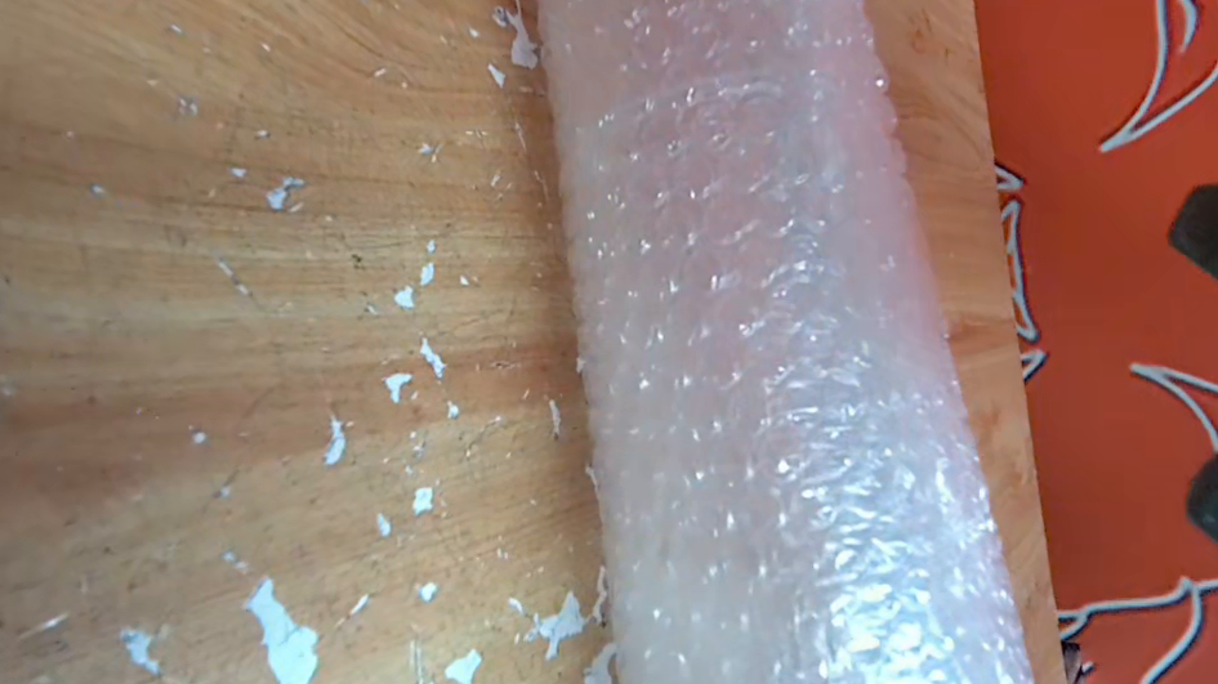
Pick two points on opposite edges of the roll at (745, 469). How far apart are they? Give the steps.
Physical size ≈ 9.1 cm
Opposite edges: (597, 489), (975, 440)
Size in pixels = √((975 - 597)² + (489 - 440)²) = 381 px
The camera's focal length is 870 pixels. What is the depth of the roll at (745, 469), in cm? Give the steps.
Distance from the camera = focal length · physical size / size in pixels = 870 · 9.1 / 381 = 20.8 cm
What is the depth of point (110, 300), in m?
0.133
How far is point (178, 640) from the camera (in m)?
0.135
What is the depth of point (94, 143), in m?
0.134
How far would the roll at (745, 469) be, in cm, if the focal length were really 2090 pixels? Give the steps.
Distance from the camera = focal length · physical size / size in pixels = 2090 · 9.1 / 381 = 49.9 cm
